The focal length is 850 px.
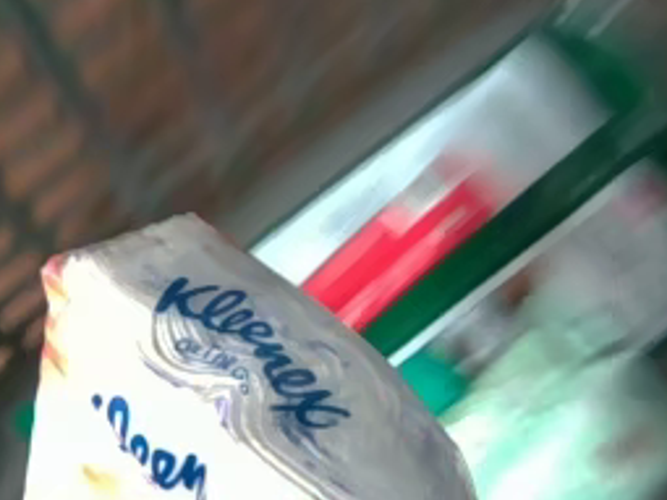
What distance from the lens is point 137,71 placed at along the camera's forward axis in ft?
0.806

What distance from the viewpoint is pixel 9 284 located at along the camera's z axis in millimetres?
283

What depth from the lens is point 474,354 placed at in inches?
12.83

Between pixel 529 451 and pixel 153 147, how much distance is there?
0.174m

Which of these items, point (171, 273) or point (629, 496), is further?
point (629, 496)

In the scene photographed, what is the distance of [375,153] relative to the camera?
1.158 feet

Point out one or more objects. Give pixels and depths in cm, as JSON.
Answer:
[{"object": "blurred red-and-green packet", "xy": [490, 263], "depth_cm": 33.6}, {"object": "tissue pack", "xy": [255, 430], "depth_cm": 8.1}]

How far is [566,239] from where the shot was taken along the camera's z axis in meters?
0.339

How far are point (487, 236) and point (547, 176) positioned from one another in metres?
0.035

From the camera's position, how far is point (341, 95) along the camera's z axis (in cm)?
34.1

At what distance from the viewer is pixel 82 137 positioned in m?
0.250

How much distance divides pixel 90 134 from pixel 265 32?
0.215ft

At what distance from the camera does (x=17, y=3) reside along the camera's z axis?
196 millimetres

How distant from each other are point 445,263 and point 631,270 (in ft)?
0.235

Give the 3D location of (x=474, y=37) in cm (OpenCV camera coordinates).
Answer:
(5.8, -8.8, 36.4)

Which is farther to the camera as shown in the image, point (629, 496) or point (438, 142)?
point (438, 142)

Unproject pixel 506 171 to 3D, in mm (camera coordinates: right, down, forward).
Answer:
(68, -31, 347)

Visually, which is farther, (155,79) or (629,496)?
(629,496)
